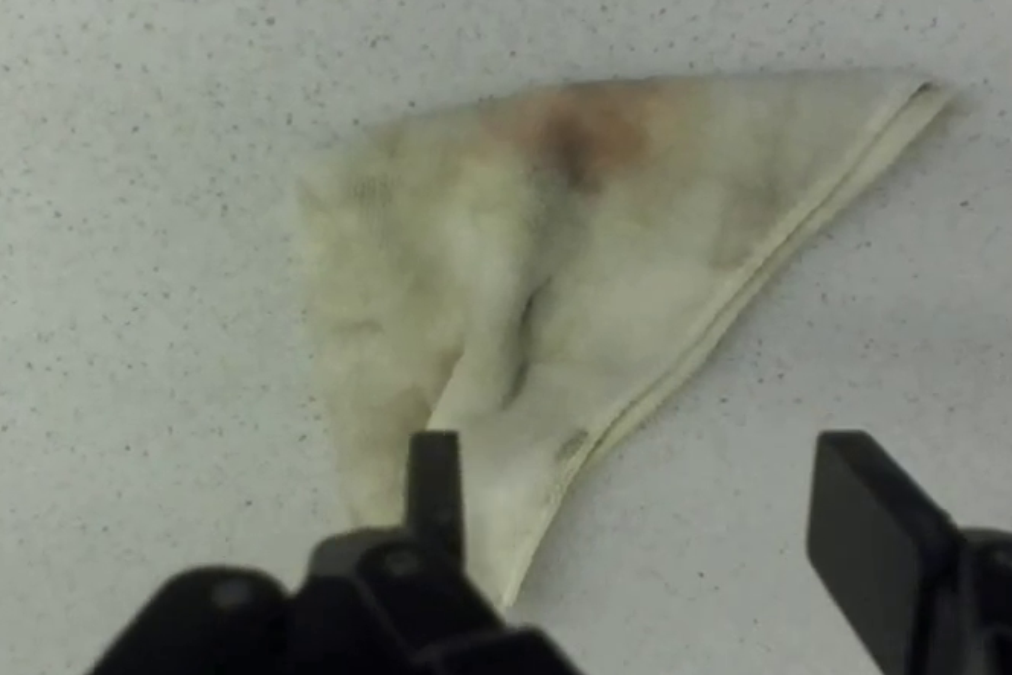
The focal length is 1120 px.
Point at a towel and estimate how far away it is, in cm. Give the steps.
Pixel: (552, 230)
Edge pixels: (428, 115), (706, 357)
Size in the image = √((706 − 428)² + (357 − 115)²) = 369 px
True size ≈ 13.0 cm
Distance from the camera = focal length × true size ÷ size in the image = 1120 × 13.0 ÷ 369 = 39.5 cm
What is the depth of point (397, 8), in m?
0.34
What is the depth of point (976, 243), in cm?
37.9
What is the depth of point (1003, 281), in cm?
38.6
